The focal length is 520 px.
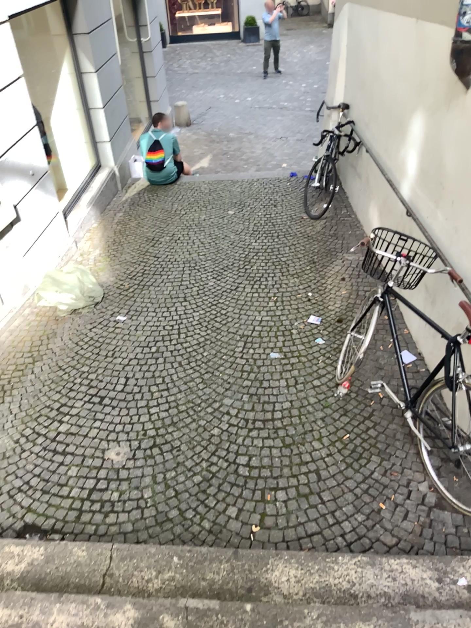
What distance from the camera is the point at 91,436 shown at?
125 inches

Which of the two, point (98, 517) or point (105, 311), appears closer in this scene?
point (98, 517)

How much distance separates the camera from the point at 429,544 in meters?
2.46

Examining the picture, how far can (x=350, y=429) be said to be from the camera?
3.12m

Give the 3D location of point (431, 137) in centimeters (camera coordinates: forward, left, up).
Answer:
(325, -123, 106)

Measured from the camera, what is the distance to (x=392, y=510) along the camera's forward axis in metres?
2.65

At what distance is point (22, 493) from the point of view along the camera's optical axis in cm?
287

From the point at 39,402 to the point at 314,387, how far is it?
182cm

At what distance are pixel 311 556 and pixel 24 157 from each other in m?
3.63

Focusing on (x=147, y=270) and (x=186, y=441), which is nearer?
(x=186, y=441)

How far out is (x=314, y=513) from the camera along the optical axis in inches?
105

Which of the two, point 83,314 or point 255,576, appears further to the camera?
point 83,314

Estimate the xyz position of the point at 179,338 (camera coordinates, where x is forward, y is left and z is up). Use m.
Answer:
(4.00, 0.42, -0.24)

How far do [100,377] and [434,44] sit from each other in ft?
9.87

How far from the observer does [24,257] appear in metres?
4.32

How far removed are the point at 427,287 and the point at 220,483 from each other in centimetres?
185

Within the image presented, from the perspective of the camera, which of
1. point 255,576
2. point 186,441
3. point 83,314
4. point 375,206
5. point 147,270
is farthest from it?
point 147,270

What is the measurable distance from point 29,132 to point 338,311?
2.91 metres

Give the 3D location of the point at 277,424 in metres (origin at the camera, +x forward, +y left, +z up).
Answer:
(3.21, -0.26, -0.72)

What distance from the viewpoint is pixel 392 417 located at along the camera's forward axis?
3.16 metres

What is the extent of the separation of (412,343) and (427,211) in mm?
894

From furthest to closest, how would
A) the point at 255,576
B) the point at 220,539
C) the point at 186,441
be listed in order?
the point at 186,441
the point at 220,539
the point at 255,576

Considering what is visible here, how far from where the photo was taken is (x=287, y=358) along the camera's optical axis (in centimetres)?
375
